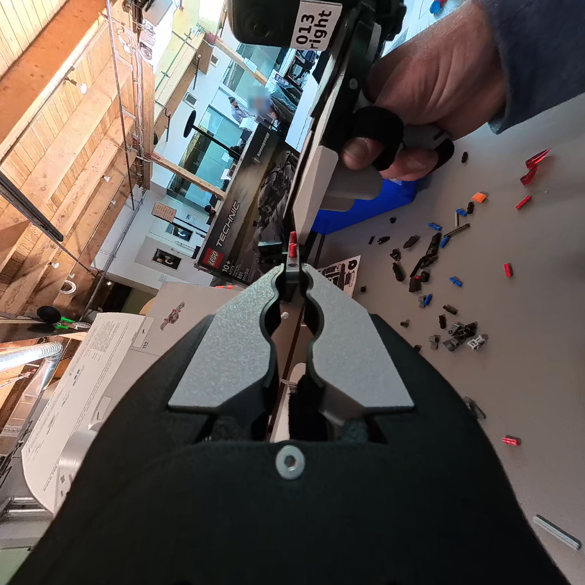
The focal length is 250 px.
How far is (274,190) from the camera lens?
0.63 metres

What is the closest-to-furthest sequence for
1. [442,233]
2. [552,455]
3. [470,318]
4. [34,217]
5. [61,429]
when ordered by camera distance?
1. [552,455]
2. [470,318]
3. [442,233]
4. [61,429]
5. [34,217]

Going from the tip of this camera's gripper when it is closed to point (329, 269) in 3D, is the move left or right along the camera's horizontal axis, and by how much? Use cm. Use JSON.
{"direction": "right", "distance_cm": 8.7}

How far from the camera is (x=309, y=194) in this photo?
0.551ft

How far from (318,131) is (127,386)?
42.2cm

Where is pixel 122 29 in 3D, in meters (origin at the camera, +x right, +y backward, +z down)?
(-2.562, -3.708, -3.980)

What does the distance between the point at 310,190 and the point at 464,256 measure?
25.7cm

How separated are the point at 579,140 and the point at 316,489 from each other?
416mm

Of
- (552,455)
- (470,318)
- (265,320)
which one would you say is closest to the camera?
(265,320)

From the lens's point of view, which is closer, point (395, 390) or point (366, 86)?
point (395, 390)

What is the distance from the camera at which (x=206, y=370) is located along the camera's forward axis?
7.2cm

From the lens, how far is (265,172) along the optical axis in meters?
0.62

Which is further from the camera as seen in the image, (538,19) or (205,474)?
(538,19)

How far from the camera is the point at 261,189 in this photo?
2.019ft

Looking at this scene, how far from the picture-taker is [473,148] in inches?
14.38

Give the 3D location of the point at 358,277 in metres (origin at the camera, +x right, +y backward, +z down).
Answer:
(0.128, -0.478, -0.029)

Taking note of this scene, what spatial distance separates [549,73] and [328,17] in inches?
5.77

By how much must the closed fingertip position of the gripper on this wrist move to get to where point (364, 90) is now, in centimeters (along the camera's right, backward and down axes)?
(5.0, -1.8, -12.4)

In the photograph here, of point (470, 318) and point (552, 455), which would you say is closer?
point (552, 455)

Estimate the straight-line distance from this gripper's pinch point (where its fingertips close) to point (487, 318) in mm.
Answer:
246

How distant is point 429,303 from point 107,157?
6706 millimetres

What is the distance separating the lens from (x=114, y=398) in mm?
366

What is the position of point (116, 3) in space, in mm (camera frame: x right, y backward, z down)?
(-2272, -3169, -3727)

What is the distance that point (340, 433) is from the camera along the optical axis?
0.215 feet

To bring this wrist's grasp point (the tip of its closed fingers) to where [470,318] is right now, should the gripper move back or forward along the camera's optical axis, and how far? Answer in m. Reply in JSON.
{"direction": "forward", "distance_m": 0.130}

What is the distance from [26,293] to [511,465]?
6.19m

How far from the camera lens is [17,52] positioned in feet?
8.32
